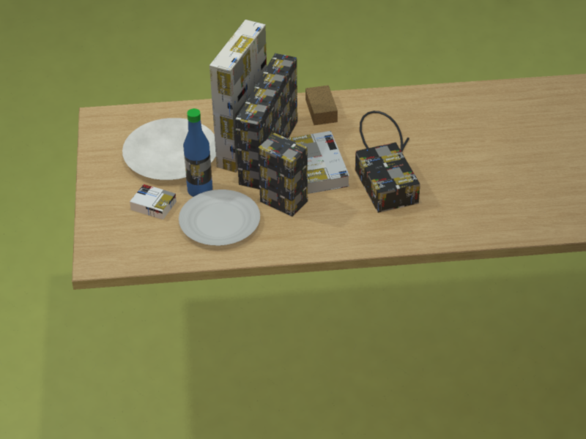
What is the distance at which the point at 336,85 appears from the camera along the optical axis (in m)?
4.602

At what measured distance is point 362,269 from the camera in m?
3.944

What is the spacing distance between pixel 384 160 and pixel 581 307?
1070mm

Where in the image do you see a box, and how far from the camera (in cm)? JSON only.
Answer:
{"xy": [387, 177], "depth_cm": 300.5}

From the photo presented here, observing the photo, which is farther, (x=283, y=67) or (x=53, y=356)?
(x=53, y=356)

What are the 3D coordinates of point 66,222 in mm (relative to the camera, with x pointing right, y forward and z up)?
(-711, 4110, -10)

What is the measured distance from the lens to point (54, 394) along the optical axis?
142.13 inches

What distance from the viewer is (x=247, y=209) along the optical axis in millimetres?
3009

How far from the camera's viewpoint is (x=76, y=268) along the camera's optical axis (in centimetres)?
289.4

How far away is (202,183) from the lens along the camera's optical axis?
302.6 centimetres

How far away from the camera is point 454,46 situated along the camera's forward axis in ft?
15.615

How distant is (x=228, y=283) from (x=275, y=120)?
3.154 ft

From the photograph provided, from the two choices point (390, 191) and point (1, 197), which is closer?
point (390, 191)

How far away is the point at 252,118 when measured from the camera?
295.1 centimetres

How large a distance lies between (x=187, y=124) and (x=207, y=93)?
4.484ft

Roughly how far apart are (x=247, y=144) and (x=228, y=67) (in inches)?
7.33

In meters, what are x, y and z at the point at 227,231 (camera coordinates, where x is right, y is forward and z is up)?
(-0.148, 2.967, -0.027)

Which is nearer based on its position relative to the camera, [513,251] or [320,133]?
[513,251]
